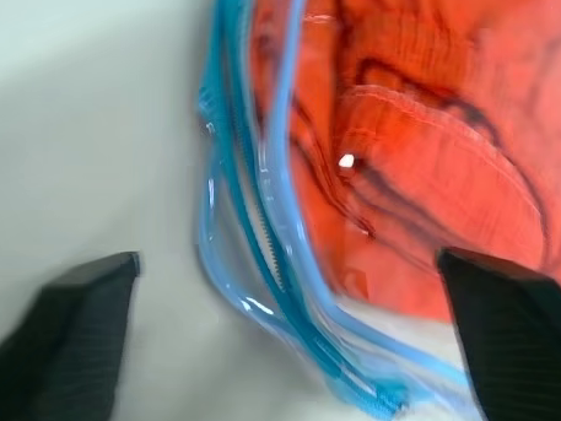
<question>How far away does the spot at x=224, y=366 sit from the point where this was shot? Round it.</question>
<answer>Approx. 13 centimetres.</answer>
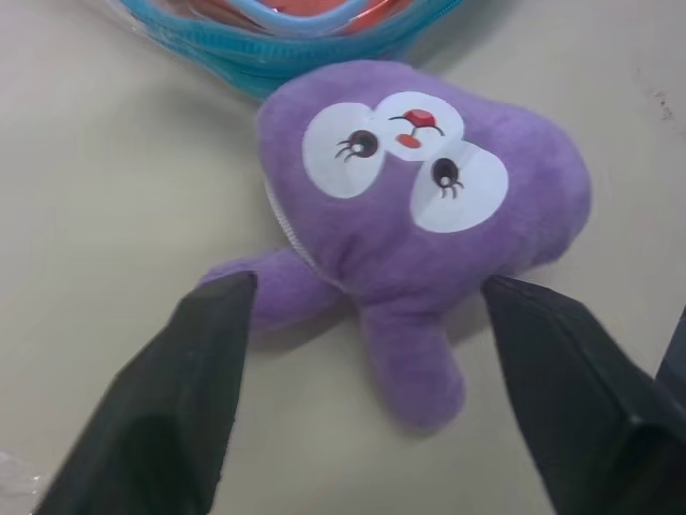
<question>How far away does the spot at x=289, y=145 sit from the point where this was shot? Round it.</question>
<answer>Approx. 11 centimetres.</answer>
